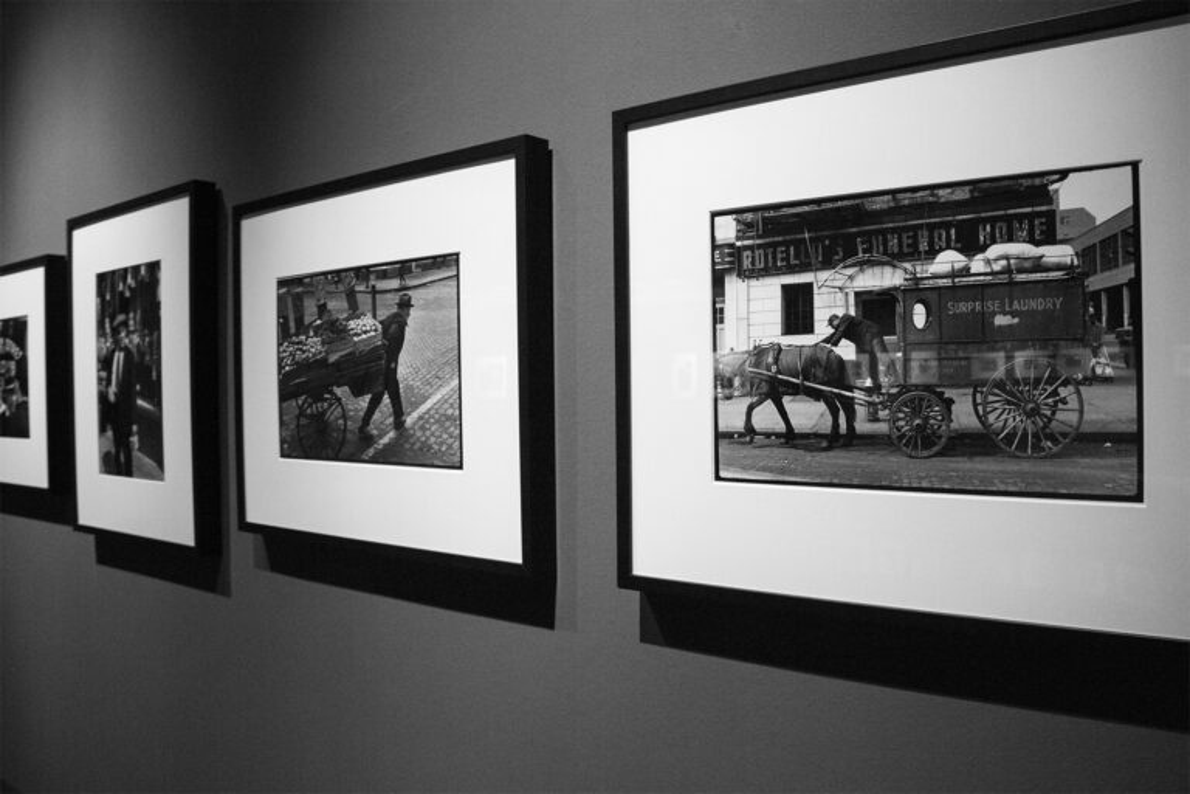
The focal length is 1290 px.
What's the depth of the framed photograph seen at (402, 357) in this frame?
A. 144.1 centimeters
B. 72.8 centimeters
A. 144.1 centimeters
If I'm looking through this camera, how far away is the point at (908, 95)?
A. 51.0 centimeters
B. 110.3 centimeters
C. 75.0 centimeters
B. 110.3 centimeters
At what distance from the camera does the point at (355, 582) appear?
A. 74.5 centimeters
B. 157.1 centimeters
B. 157.1 centimeters
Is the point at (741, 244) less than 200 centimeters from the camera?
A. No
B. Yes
B. Yes
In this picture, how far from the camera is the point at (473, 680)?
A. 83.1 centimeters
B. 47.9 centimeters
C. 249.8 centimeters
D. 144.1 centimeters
D. 144.1 centimeters
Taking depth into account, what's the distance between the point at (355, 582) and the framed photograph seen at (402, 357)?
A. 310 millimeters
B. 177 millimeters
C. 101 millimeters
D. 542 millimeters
A. 310 millimeters
